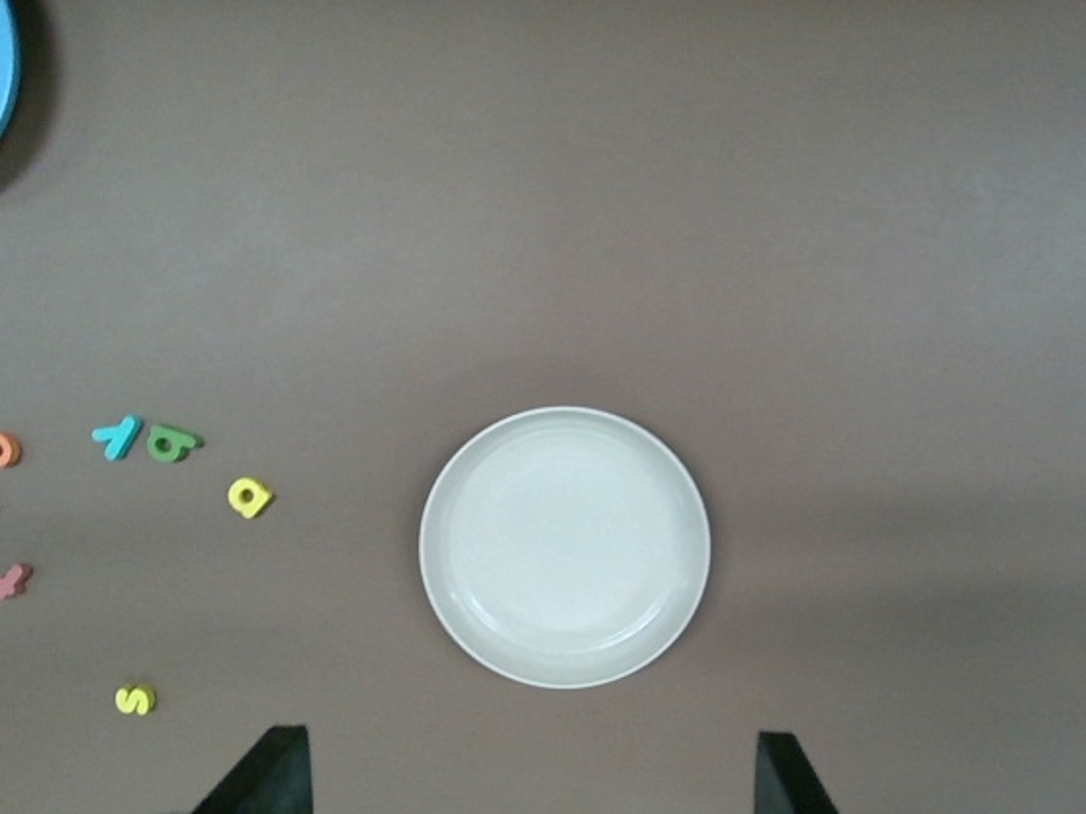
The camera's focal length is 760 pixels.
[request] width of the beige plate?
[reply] Approximately 20.0 centimeters.
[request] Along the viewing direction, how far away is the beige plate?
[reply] 53.7 centimeters from the camera.
